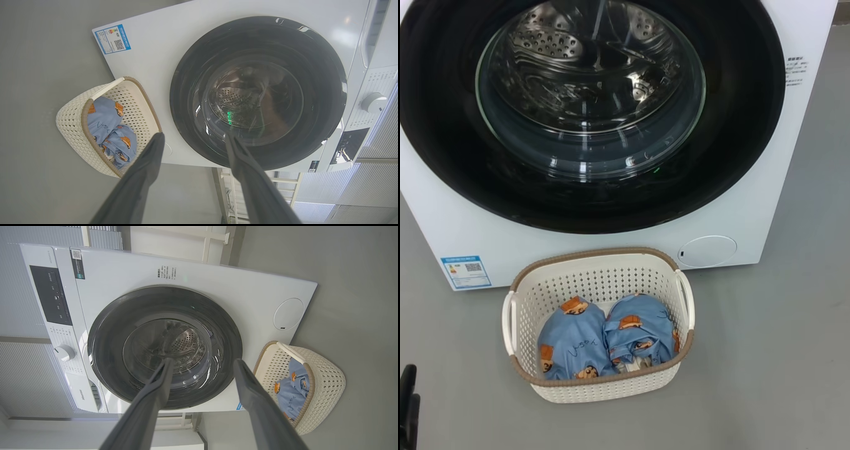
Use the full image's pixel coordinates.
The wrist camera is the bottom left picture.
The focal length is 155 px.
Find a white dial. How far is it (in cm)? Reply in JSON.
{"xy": [64, 352], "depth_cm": 45.1}
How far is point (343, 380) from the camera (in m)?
0.38
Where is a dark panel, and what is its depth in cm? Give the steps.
Position in the image: (51, 296)
Edge pixels: (43, 267), (58, 323)
Size in the image = sqrt((58 - 43)^2 + (323 - 267)^2) = 58 px
Real size: about 14.6 cm
Depth = focal length * real size / size in the image = 155 * 14.6 / 58 = 39.0 cm
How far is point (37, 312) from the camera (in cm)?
107.9
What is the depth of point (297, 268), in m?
0.57
